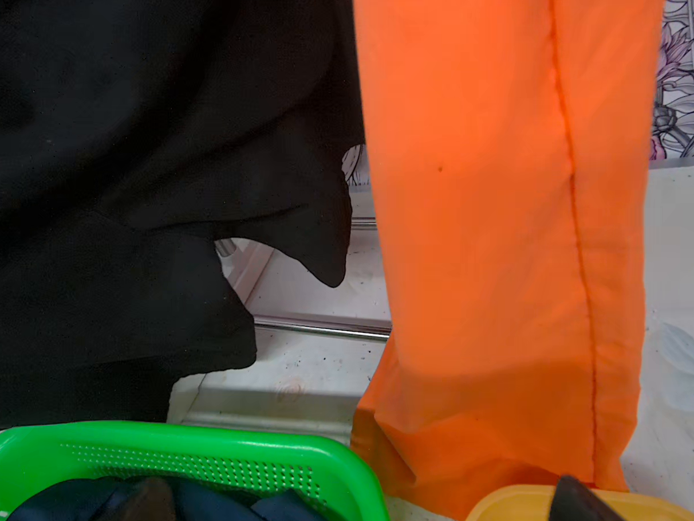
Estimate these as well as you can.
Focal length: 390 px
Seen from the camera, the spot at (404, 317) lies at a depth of 16.9 centimetres.
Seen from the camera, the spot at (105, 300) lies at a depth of 23.3 centimetres.
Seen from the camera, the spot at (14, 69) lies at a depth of 16.6 centimetres.
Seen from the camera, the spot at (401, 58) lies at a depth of 10.0 centimetres.
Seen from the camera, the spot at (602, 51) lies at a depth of 9.2 centimetres.
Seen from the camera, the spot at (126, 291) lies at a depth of 23.8 centimetres.
